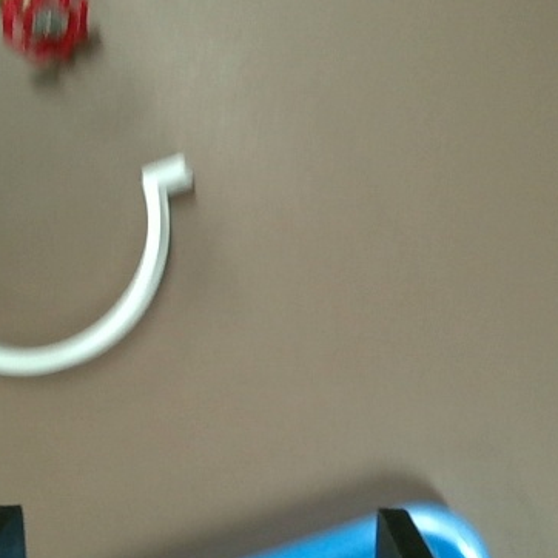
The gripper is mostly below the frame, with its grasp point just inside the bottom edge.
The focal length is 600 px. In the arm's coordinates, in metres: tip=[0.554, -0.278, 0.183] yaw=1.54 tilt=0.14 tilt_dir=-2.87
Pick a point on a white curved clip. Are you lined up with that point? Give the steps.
White curved clip: pixel (33, 361)
Going straight down, the gripper lands at: (234, 434)
Offset right in the picture ≈ -0.111 m
Offset up in the picture ≈ 0.046 m
Picture right, in the arm's axes = (cos(yaw), sin(yaw)) = (cos(1.54), sin(1.54)) = (0.031, 1.000)
Picture up, in the arm's axes = (-sin(yaw), cos(yaw)) = (-1.000, 0.031)
Move = offset right · picture right + offset up · picture up = -0.111 · (0.031, 1.000) + 0.046 · (-1.000, 0.031) = (-0.049, -0.110) m
Goal = tip + move = (0.554, -0.278) + (-0.049, -0.110) = (0.505, -0.388) m
Length of the move = √((-0.049)² + (-0.110)²) = 0.120 m
Lined up (within 0.02 m)? 0.120 ≥ 0.02, so no
